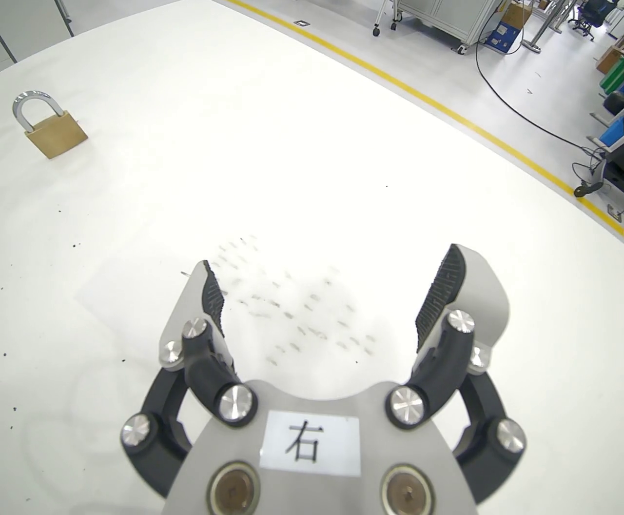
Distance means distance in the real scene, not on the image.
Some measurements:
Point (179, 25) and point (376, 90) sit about 34.9 centimeters from each other.
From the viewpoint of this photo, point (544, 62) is 270.0 centimeters away.
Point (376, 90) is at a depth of 33.3 centimeters.
